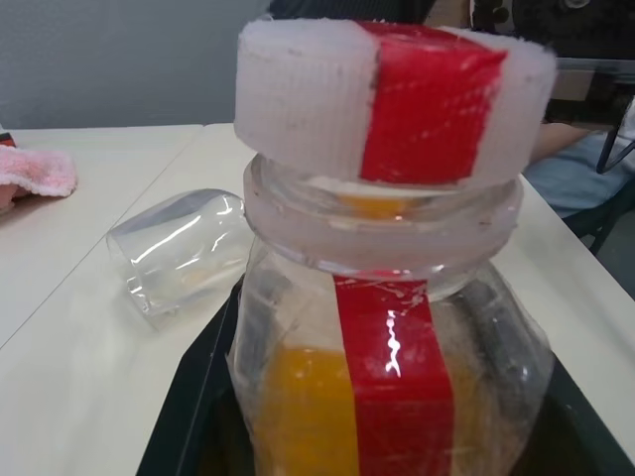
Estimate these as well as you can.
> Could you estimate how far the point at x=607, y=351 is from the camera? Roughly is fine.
Around 9in
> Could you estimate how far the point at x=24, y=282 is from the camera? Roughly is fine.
Around 12in
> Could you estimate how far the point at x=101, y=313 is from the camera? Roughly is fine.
Around 10in
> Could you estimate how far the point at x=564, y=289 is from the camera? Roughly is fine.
Around 10in
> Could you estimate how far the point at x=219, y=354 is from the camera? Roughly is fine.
Around 3in
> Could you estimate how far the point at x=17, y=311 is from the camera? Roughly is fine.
Around 11in
